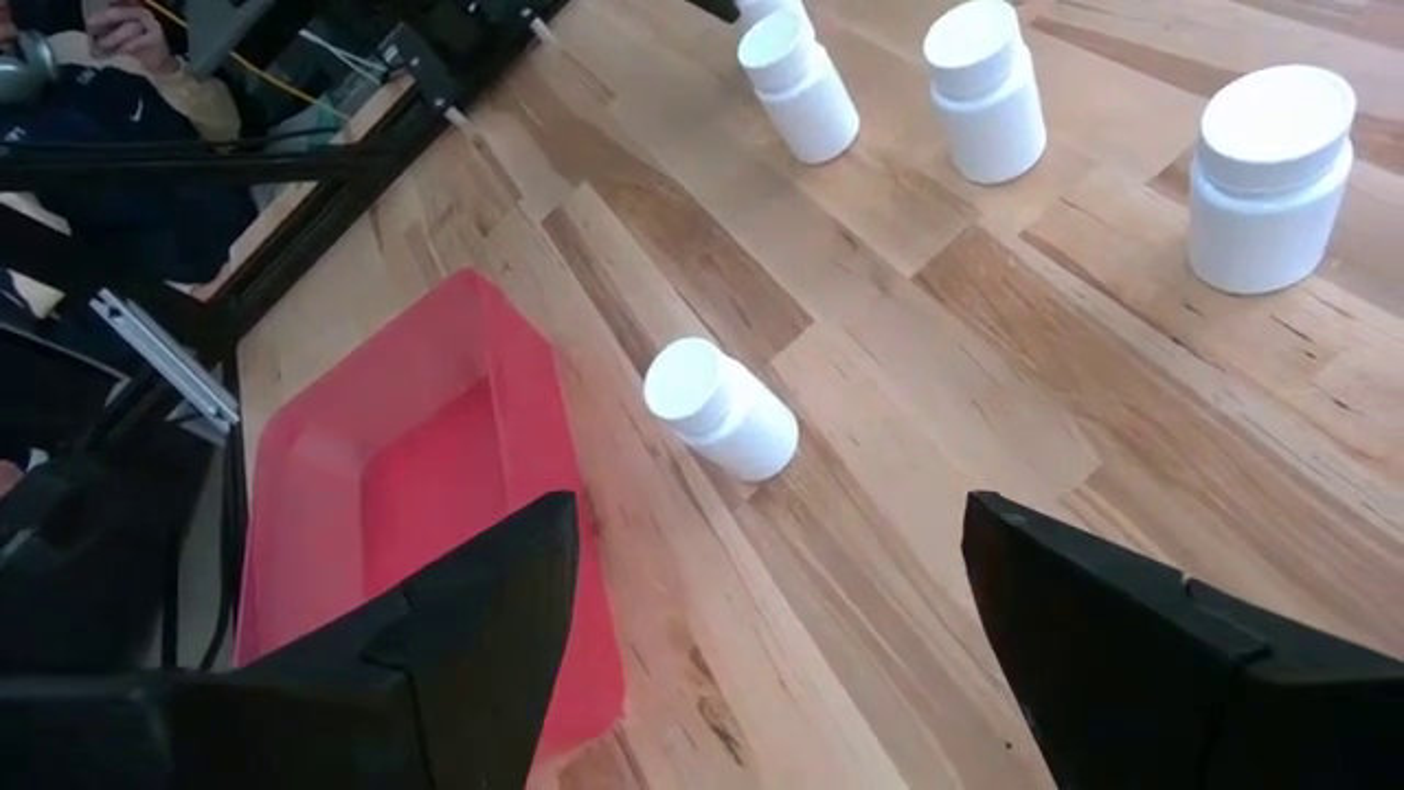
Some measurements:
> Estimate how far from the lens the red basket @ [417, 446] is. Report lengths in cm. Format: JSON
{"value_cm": 46.2}
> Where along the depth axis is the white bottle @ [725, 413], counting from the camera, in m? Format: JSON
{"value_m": 0.278}
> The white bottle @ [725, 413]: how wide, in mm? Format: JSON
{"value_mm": 38}
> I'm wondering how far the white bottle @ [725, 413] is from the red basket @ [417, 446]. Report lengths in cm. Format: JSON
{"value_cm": 27.1}
